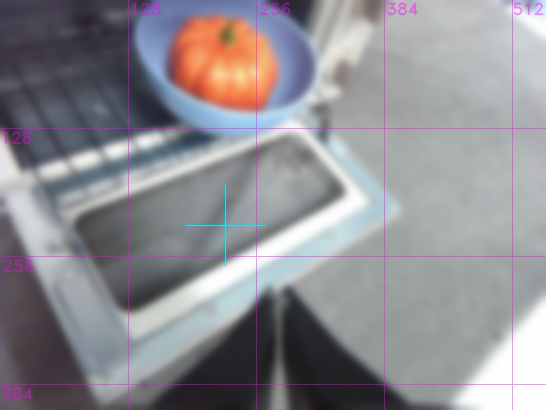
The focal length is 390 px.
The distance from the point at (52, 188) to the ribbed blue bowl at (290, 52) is 0.22 m.
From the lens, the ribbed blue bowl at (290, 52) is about 0.34 m away.
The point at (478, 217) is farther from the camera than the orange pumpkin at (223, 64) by 0.16 m.
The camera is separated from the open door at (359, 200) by 0.37 m.
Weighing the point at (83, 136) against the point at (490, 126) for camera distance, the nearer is the point at (83, 136).
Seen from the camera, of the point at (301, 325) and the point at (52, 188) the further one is the point at (52, 188).
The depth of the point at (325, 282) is 0.36 m.
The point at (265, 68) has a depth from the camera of 0.31 m.
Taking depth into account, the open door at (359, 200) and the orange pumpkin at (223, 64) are 0.17 m apart.
